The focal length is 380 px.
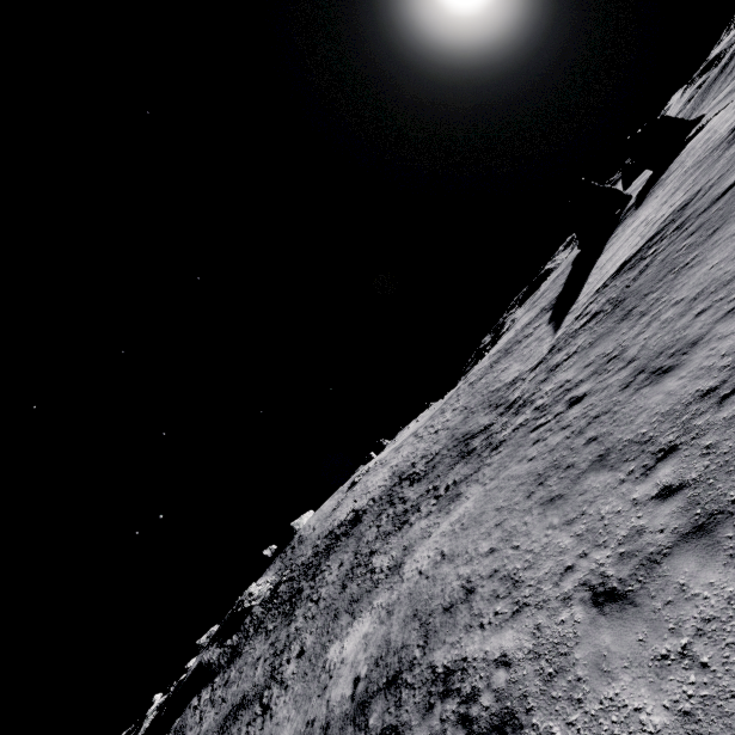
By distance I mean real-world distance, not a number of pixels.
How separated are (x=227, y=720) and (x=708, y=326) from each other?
1409 inches

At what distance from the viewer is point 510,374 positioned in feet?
99.6

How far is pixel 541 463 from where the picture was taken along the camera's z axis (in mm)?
12172

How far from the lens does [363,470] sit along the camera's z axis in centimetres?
6549

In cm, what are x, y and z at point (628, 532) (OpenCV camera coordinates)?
(436, 276, 645)

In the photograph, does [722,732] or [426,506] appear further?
[426,506]

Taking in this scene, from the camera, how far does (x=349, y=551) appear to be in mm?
31975

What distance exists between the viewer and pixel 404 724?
27.6 feet

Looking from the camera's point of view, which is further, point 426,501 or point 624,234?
point 624,234

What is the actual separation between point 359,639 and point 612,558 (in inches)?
553

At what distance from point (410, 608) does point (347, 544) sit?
2329 centimetres

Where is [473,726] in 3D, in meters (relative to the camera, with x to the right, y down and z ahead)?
(1.78, 5.99, 6.45)

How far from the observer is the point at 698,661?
4.03m

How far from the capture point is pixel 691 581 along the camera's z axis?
4.75m

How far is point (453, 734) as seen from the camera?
6.77 meters

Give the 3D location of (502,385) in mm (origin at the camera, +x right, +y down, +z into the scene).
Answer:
(10623, 1431, 30107)

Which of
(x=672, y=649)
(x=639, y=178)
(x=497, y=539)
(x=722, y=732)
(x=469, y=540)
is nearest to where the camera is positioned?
(x=722, y=732)

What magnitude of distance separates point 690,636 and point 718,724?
0.93 m

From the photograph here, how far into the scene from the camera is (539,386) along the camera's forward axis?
19.7 m

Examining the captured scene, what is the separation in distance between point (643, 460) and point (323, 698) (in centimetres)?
1539

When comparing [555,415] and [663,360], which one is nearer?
[663,360]

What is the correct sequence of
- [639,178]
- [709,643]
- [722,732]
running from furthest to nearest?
1. [639,178]
2. [709,643]
3. [722,732]

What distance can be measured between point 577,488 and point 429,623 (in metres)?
5.82
